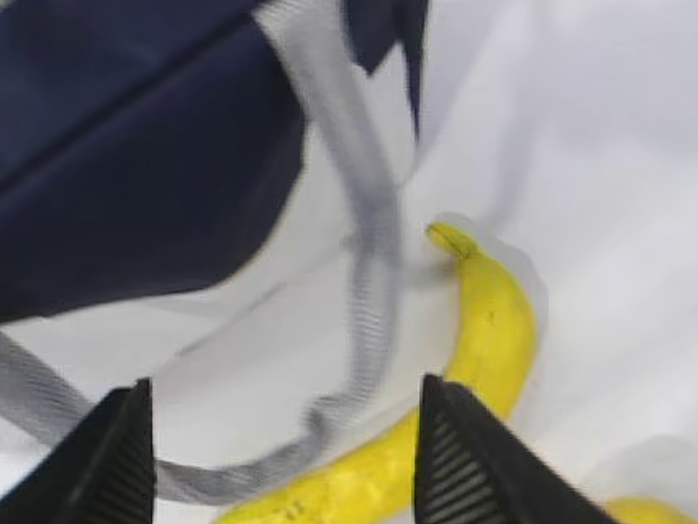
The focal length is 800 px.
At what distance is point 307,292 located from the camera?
14.75 inches

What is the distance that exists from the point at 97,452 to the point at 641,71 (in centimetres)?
38.0

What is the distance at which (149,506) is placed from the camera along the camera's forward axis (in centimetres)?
11.4

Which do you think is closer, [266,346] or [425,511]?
[425,511]

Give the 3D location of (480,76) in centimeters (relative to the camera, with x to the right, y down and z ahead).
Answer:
(6.5, -9.2, 40.6)

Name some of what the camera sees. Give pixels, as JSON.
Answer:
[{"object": "handle", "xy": [361, 218]}]

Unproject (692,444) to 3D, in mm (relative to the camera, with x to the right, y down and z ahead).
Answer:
(151, 81, 368)

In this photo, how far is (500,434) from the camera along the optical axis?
0.331 feet

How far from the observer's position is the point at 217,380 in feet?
1.20

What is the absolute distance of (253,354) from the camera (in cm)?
36.8

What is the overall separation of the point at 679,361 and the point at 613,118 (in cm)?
11.9

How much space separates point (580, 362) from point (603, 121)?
11.9 centimetres

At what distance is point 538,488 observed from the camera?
0.09 meters

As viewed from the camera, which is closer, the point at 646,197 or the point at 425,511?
the point at 425,511

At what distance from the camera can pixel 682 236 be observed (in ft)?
1.28

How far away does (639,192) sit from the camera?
395mm

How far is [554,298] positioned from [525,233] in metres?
0.03
